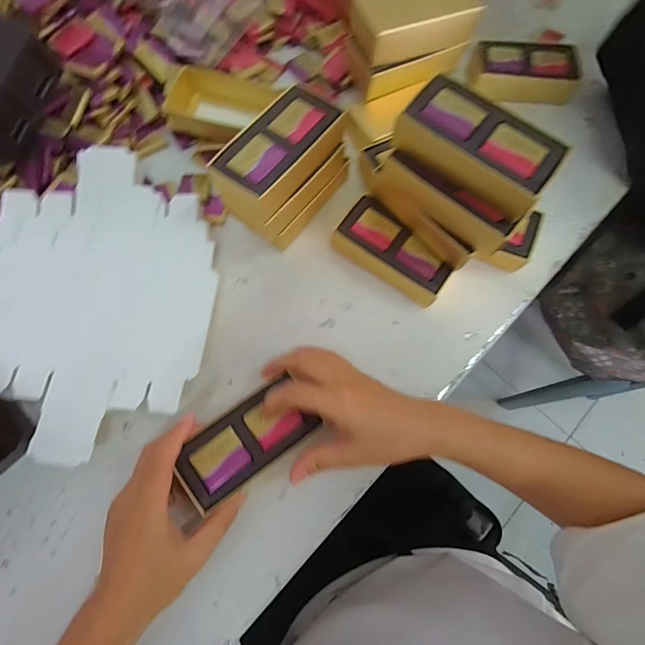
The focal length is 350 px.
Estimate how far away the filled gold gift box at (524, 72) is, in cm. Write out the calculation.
Edges: (467, 71), (581, 76)
Real span ≈ 13.4 cm
Span in the image = √((581 − 467)² + (76 − 71)²) = 114 px
Depth = focal length × real span ÷ span in the image = 350 × 13.4 ÷ 114 = 41.1 cm
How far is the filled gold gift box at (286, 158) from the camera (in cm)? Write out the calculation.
Edges: (328, 101), (225, 207)
Real span ≈ 12.4 cm
Span in the image = √((328 − 225)² + (207 − 101)²) = 148 px
Depth = focal length × real span ÷ span in the image = 350 × 12.4 ÷ 148 = 29.3 cm
